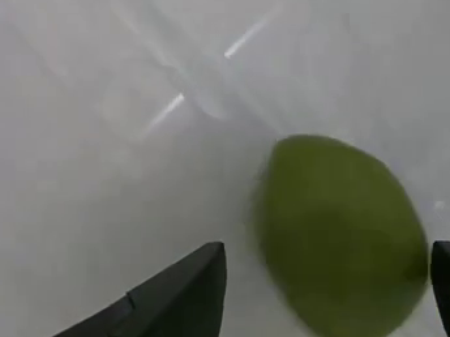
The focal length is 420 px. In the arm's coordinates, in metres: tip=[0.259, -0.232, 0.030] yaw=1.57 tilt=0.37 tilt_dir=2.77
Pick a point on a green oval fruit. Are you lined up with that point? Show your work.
Green oval fruit: at (342, 238)
Where the gripper would land: (328, 258)
Error right in the picture ≈ 0.004 m
Error up in the picture ≈ 0.005 m
Picture right, in the arm's axes = (cos(yaw), sin(yaw)) = (cos(1.57), sin(1.57)) = (0.001, 1.000)
Picture up, in the arm's axes = (-sin(yaw), cos(yaw)) = (-1.000, 0.001)
Move = error right * picture right + error up * picture up = 0.004 * (0.001, 1.000) + 0.005 * (-1.000, 0.001) = (-0.005, 0.004) m
Target = tip + move = (0.259, -0.232) + (-0.005, 0.004) = (0.254, -0.228) m
Distance to move = sqrt((-0.005)^2 + 0.004^2) = 0.006 m
Lined up (within 0.02 m)? 0.006 < 0.02, so yes
